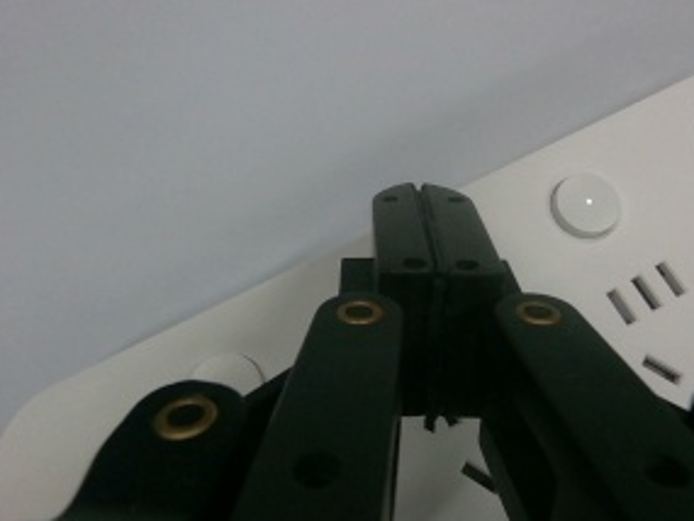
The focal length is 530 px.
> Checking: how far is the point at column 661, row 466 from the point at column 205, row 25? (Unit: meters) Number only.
0.173
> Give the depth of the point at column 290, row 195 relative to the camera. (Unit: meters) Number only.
0.150
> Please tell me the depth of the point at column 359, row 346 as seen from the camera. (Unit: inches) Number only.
2.7
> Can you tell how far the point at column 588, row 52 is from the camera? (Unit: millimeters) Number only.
162
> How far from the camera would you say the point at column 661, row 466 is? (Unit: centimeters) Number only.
5.0
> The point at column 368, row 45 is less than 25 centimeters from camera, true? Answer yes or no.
yes
